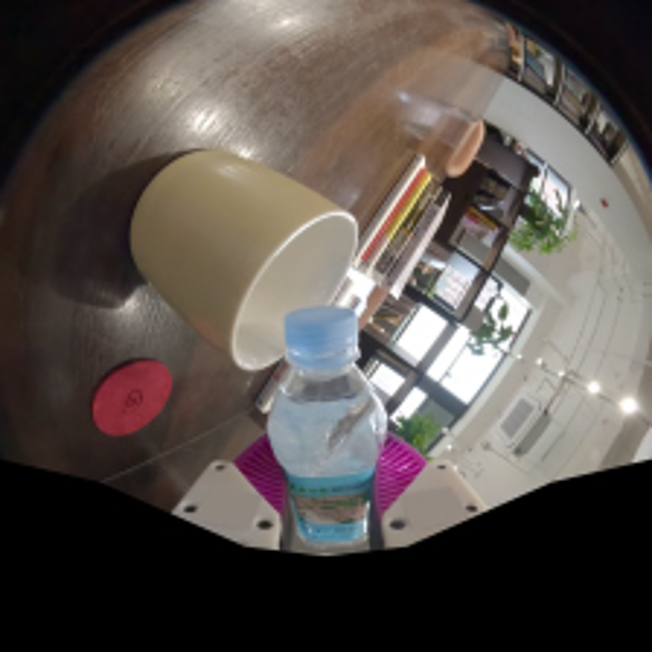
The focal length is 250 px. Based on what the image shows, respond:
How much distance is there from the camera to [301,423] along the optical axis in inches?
3.63

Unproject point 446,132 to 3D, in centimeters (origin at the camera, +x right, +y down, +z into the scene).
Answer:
(27.2, -43.8, 39.7)

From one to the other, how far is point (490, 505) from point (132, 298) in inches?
235.41

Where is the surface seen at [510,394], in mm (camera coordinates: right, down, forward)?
(4358, 1638, 4671)

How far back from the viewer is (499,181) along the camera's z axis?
4.173ft

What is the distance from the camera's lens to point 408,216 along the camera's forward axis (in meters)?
0.406

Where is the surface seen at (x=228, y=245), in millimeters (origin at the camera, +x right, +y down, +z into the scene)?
(-30, -24, 71)

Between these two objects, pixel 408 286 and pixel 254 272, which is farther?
pixel 408 286

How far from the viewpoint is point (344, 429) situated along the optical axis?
0.297 feet

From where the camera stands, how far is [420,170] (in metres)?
0.364

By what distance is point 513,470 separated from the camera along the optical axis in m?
3.363

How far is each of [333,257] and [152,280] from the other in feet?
0.287

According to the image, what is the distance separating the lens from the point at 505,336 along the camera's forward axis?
1439 millimetres

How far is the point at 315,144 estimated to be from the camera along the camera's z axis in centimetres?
16.5

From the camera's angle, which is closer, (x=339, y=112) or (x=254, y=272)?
(x=254, y=272)

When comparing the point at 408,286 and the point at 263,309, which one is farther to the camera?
the point at 408,286

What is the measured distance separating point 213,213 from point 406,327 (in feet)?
18.728

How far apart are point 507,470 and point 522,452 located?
5.882ft

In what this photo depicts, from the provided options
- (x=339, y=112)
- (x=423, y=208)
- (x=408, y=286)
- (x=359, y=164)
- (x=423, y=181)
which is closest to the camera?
(x=339, y=112)

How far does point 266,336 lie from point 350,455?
0.230 feet

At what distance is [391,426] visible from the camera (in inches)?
68.12

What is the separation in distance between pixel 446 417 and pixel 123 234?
6.893 meters

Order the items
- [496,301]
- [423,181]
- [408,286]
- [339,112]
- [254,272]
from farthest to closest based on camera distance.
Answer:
1. [496,301]
2. [408,286]
3. [423,181]
4. [339,112]
5. [254,272]
